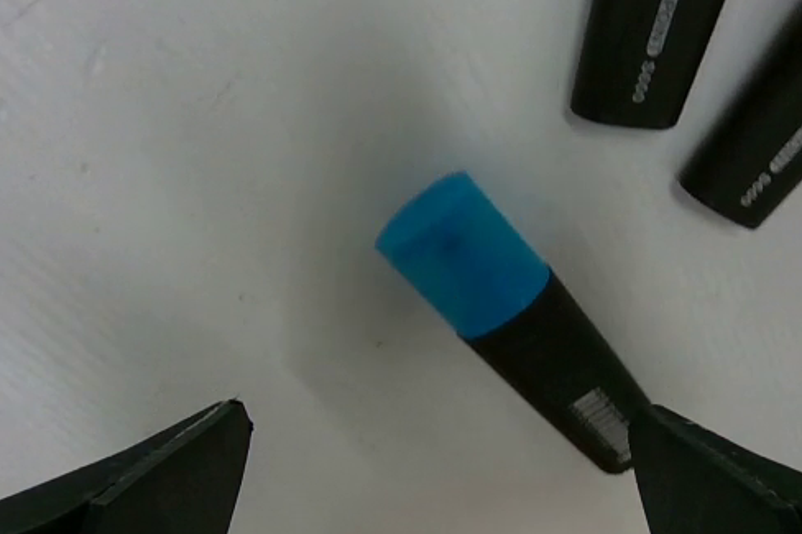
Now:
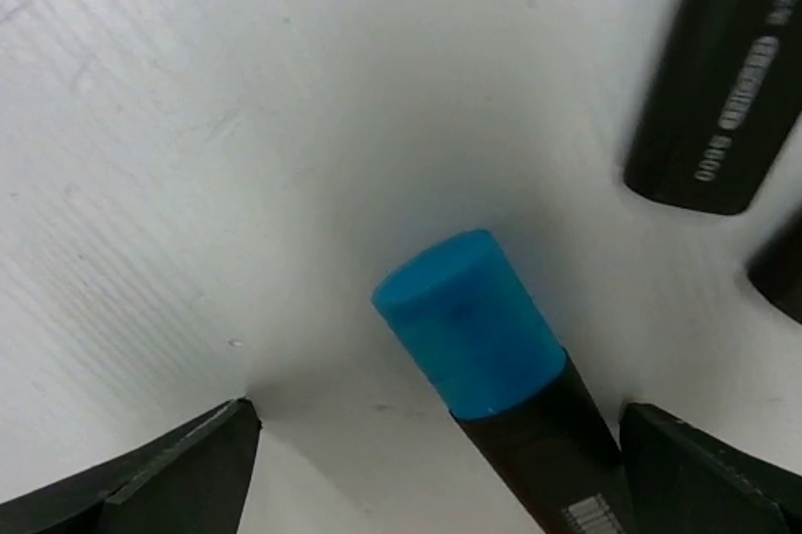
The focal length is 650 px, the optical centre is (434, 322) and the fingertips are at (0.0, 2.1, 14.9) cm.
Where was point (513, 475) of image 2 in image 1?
[520, 379]
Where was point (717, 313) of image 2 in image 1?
[658, 221]
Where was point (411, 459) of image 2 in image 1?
[412, 389]
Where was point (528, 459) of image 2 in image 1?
[533, 361]
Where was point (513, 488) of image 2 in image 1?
[521, 391]
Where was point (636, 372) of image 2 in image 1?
[597, 283]
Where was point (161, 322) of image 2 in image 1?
[172, 287]
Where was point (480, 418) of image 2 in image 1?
[484, 333]
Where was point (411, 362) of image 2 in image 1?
[416, 294]
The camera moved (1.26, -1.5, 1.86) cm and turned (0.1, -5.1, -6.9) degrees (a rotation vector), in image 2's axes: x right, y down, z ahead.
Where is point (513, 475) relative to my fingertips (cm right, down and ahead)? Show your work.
Same point in image 1: (520, 379)
Lens distortion: small
Without the rotation = (520, 379) rotated by (-0.1, 5.1, 6.9) degrees = (572, 395)
Parallax in y = 395 − 475 = -80 px
Pixels from centre = 395 − 322 = 73 px
Depth = (focal length × move down − pixels from centre × move ahead) / parallax = (650 × (-1.5) − 73 × 1.86) / (-80) = (-975 − 135.78) / (-80) = -1110.78 / (-80) = 13.9 cm
Right of the camera = (x − centre x) × depth / focal length = (513 − 434) × 13.9 / 650 = 1.7 cm
Down from the camera = (y − centre y) × depth / focal length = (475 − 322) × 13.9 / 650 = 3.3 cm
From the fingertips = (right, down, depth) − fingertips = (1.7, 3.3, 13.9) − (0.0, 2.1, 14.9) = (1.7, 1.2, -1.0) cm
Between the fingers? yes
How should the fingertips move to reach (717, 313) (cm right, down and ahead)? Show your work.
Same point in image 1: (658, 221)
Lens distortion: small
Without the rotation = (658, 221) rotated by (-0.1, 5.1, 6.9) degrees = (736, 251)
Parallax in y = 251 − 313 = -62 px
Pixels from centre = 251 − 322 = -71 px
Depth = (focal length × move down − pixels from centre × move ahead) / parallax = (650 × (-1.5) − (-71) × 1.86) / (-62) = (-975 − (-132.06)) / (-62) = -842.94 / (-62) = 13.6 cm
Right of the camera = (x − centre x) × depth / focal length = (717 − 434) × 13.6 / 650 = 5.9 cm
Down from the camera = (y − centre y) × depth / focal length = (313 − 322) × 13.6 / 650 = -0.2 cm
From the fingertips = (right, down, depth) − fingertips = (5.9, -0.2, 13.6) − (0.0, 2.1, 14.9) = (5.9, -2.3, -1.3) cm
Between the fingers? no
